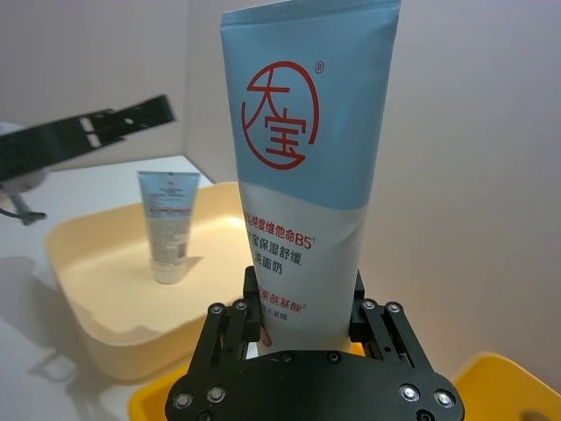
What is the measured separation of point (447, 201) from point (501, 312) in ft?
0.418

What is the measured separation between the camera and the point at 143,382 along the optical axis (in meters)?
0.385

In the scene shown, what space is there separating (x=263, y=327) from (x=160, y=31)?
2.383ft

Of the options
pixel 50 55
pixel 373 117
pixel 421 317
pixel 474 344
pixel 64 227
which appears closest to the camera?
pixel 373 117

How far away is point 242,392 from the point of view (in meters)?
0.108

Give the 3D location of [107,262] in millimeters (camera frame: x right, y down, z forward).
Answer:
(-274, 82, 537)

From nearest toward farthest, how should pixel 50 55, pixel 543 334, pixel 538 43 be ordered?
pixel 538 43, pixel 543 334, pixel 50 55

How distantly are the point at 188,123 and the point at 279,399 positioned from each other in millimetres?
800

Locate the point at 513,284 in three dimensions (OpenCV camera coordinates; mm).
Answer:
(230, 74, 340)

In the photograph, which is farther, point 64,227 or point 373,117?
point 64,227

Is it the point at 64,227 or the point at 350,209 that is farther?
the point at 64,227

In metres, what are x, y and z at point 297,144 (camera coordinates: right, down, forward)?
(0.005, -0.022, 0.116)

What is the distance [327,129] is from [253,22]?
40mm

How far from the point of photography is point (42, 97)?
0.645 meters

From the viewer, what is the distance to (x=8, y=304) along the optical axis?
0.444m

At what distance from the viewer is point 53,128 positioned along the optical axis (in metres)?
0.198

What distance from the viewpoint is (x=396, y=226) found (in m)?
0.435

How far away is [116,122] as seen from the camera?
220 mm

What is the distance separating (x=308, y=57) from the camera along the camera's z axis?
4.10 inches

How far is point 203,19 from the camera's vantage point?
67.2 centimetres

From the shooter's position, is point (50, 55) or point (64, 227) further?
point (50, 55)

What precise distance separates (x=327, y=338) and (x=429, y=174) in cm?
29.5

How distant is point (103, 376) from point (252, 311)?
1.093ft
